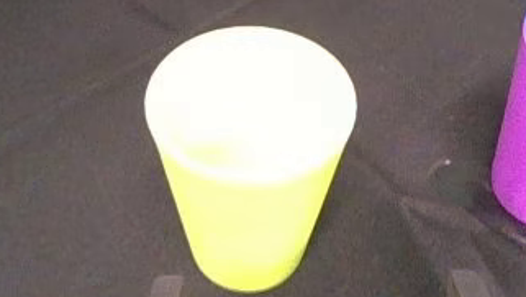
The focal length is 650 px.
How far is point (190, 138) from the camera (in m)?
0.222
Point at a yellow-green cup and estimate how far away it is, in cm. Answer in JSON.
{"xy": [248, 104], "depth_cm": 22.9}
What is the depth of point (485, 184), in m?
0.280
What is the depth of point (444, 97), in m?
0.316
